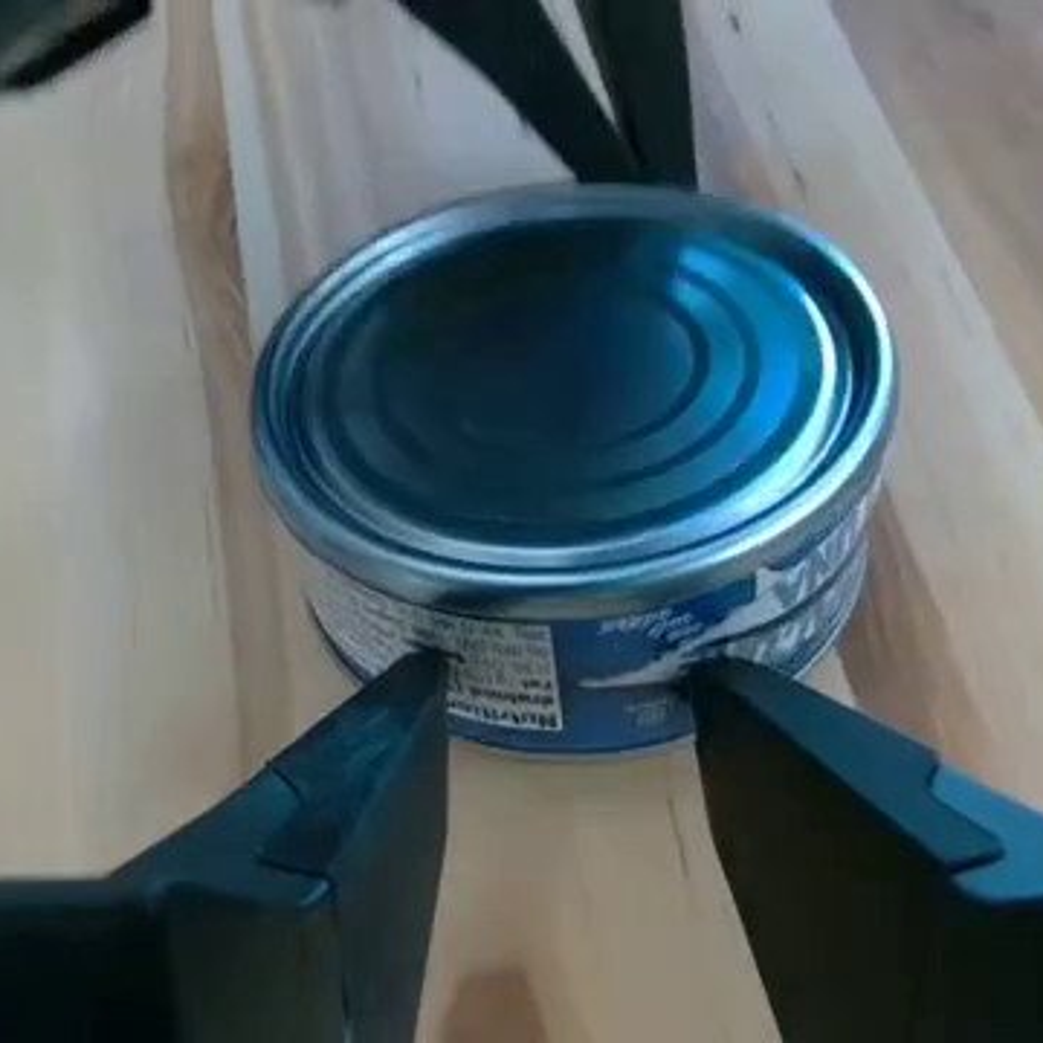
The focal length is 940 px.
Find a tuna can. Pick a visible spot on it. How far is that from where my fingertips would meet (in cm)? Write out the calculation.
Where the fingertips would meet: at (592, 685), depth ≈ 10.9 cm
Tuna can: at (580, 386), depth ≈ 12.0 cm
Forward = object depth - fingertip depth = 12.0 - 10.9 = 1.1 cm
Right of the fingertips ≈ 0.0 cm
Down from the fingertips ≈ -3.6 cm
Distance = √(forward² + right² + down²) = √(1.1² + 0.0² + (-3.6)²) = 3.8 cm
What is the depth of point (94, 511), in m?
0.18
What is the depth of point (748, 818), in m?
0.09
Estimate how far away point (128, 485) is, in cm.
18.1
